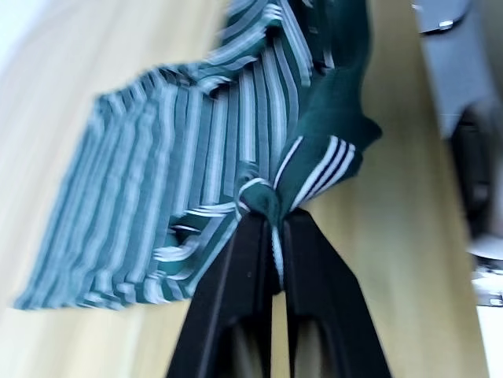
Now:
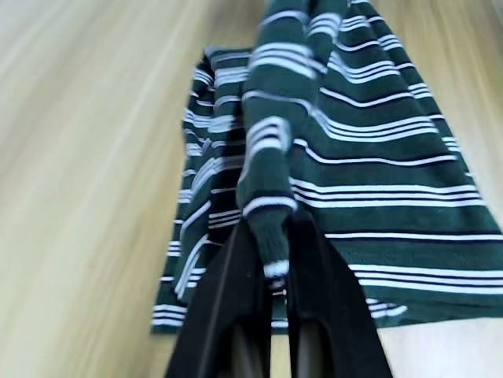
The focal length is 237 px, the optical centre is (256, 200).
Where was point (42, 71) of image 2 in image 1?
[32, 143]
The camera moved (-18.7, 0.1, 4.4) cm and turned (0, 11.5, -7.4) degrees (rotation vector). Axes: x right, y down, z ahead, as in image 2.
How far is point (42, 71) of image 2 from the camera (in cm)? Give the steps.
Match in image 1: (32, 143)
Lens distortion: small
With the camera's turn undone = (32, 143) rotated by (0, -11.5, 7.4) degrees = (-68, 89)
Parallax in x = -68 - 42 = -110 px
Pixels from centre = -68 - 256 = -324 px
Depth = (focal length * move right - pixels from centre * move ahead) / parallax = (237 * (-18.7) - (-324) * 4.4) / (-110) = (-4431.9 - (-1425.6)) / (-110) = -3006.3 / (-110) = 27.3 cm
